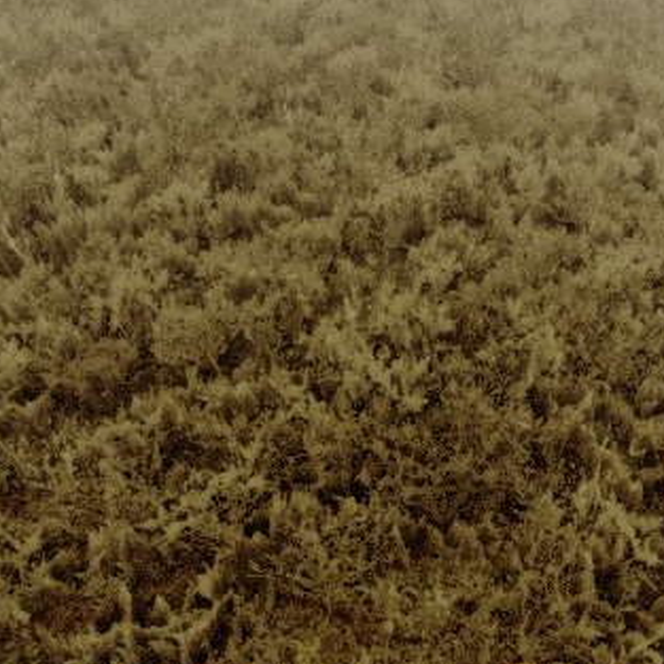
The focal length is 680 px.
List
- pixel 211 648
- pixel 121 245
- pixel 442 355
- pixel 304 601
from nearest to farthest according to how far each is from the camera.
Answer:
pixel 211 648 → pixel 304 601 → pixel 442 355 → pixel 121 245

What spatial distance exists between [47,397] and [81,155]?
313 centimetres

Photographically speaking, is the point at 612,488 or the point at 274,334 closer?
the point at 612,488

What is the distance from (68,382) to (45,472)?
0.56m

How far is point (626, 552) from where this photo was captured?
11.8 feet

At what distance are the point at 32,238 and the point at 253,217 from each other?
1680 millimetres

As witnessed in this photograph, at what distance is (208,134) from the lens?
20.5 ft

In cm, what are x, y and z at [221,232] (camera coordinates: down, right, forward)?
(-86, -89, 584)

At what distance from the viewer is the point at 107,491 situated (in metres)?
3.49

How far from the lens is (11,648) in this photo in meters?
3.61

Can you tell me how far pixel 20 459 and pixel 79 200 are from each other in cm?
281

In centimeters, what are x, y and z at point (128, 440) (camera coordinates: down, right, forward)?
(58, -109, 399)

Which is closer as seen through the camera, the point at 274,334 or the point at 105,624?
the point at 105,624

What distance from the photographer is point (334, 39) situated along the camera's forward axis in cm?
811

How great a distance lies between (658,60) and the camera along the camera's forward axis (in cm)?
700

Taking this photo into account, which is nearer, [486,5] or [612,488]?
[612,488]

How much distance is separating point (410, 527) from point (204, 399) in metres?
1.41

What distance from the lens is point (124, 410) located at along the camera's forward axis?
4206 mm

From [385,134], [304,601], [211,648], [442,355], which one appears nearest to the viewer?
[211,648]

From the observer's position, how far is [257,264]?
15.6 feet

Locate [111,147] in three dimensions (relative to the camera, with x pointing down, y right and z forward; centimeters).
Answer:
(-186, -214, 697)

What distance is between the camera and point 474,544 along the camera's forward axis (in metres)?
3.65

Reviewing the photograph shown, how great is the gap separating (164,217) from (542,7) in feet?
18.3
